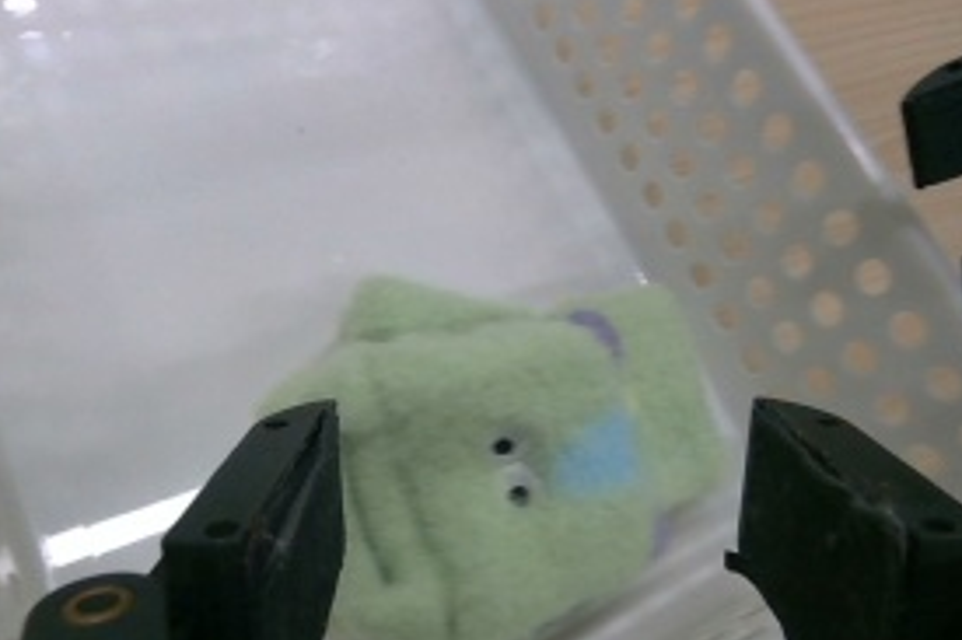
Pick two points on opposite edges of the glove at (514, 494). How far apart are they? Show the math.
Real size ≈ 7.7 cm
Edge pixels: (448, 291), (556, 620)
Size in pixels = sqrt((556 - 448)^2 + (620 - 291)^2) = 346 px
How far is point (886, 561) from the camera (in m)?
0.069
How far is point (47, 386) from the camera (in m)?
0.183
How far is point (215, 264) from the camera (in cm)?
20.8
